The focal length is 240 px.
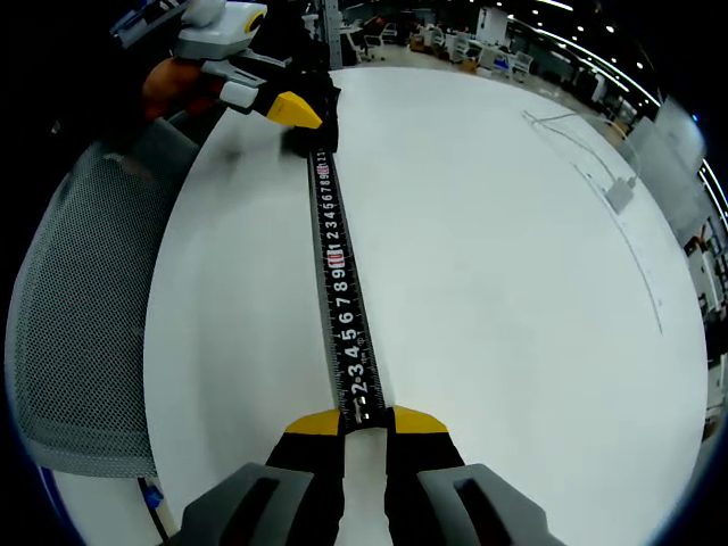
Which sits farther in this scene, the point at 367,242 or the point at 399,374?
the point at 367,242

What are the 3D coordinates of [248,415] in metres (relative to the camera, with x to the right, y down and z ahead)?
(-0.073, 0.079, 0.120)

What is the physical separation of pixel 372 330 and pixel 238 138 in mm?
303

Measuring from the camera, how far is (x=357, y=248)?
0.543 ft

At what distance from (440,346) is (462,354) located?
15mm

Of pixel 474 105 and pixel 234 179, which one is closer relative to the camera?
pixel 234 179

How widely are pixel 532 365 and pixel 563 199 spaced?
0.678ft

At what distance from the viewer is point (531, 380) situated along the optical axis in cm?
12.7

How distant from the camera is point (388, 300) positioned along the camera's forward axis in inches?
5.93

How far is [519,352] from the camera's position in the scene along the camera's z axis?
0.136 m

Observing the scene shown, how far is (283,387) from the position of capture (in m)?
0.129

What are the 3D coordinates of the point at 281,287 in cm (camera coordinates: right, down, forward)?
(-5.8, -0.1, 15.4)

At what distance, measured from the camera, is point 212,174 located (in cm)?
21.1

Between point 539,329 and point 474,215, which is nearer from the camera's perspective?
point 539,329

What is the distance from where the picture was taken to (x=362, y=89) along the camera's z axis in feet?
0.951

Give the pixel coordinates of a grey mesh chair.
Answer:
(80, 330)

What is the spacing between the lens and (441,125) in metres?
0.241

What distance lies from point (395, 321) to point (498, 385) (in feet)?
0.263
